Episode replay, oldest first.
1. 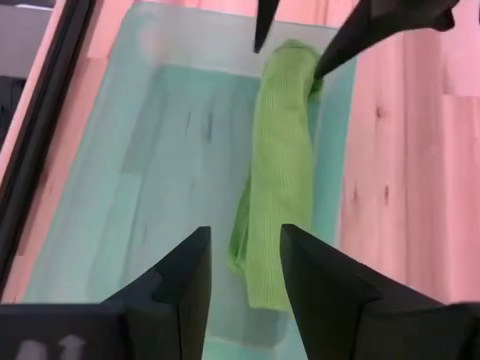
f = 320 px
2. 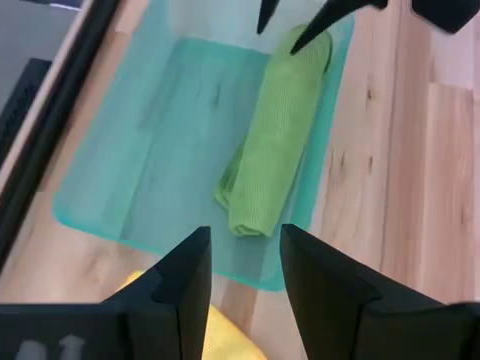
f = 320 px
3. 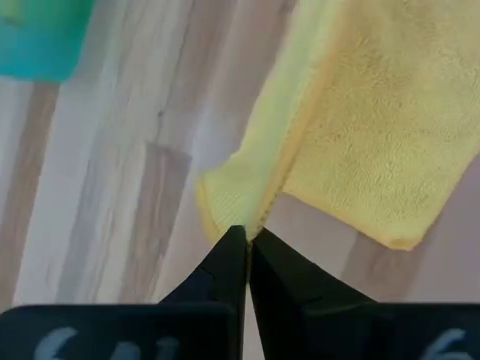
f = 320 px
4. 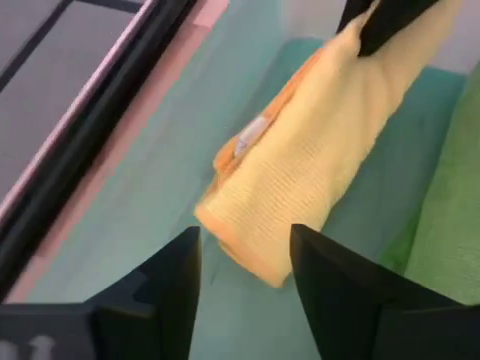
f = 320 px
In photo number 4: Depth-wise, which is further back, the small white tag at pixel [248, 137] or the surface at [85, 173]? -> The surface at [85, 173], by depth.
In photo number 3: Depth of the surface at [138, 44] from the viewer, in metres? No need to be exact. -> Depth: 0.25m.
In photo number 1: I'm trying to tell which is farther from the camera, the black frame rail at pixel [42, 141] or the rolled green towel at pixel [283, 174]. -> It's the black frame rail.
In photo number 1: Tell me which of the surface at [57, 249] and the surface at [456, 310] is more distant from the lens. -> My answer is the surface at [57, 249].
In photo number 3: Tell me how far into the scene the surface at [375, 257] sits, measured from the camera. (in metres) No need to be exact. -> It's 0.23m away.
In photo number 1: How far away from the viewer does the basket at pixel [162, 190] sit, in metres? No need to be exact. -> It's roughly 0.28m from the lens.
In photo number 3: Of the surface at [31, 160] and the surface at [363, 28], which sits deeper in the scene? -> The surface at [31, 160] is the farther one.
